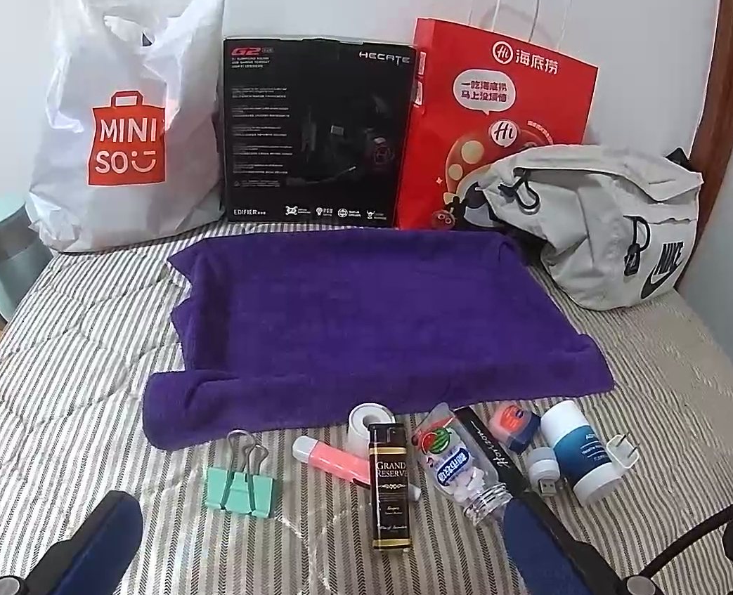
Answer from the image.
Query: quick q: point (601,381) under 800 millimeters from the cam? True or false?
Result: true
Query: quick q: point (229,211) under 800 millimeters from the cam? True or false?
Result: true
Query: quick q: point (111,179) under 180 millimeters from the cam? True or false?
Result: false
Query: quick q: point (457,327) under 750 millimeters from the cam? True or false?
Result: true
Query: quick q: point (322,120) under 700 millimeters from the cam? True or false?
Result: true
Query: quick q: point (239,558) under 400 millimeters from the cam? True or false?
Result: true
